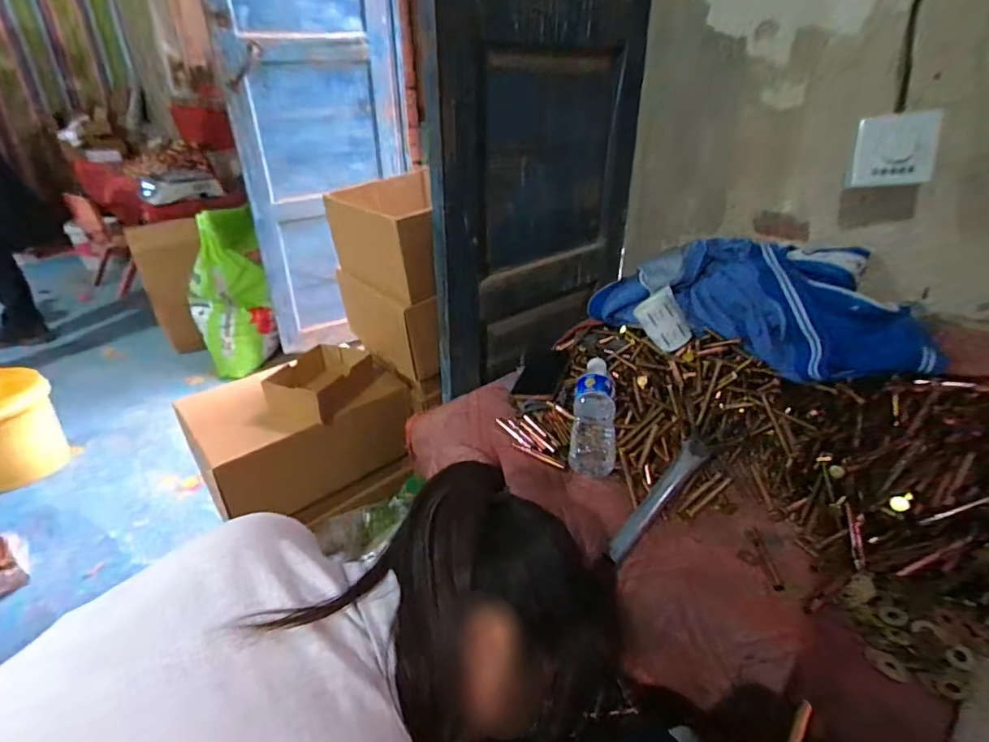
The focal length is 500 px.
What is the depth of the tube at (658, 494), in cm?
64.4
